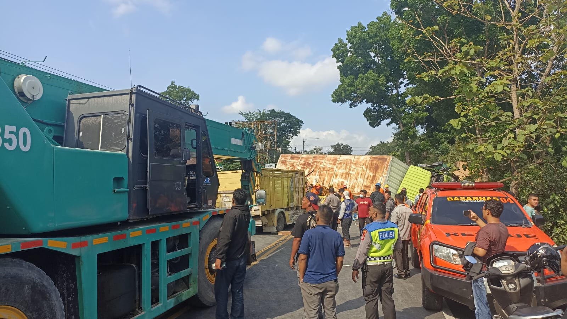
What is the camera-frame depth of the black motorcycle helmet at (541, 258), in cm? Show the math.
Edges: (525, 258), (560, 258)
Actual size across the view ≈ 30.9 cm
Size in pixels = 560 - 525 = 35 px
Focal length ≈ 370 px
Distance from the camera = focal length * actual size / size in pixels = 370 * 30.9 / 35 = 326.7 cm
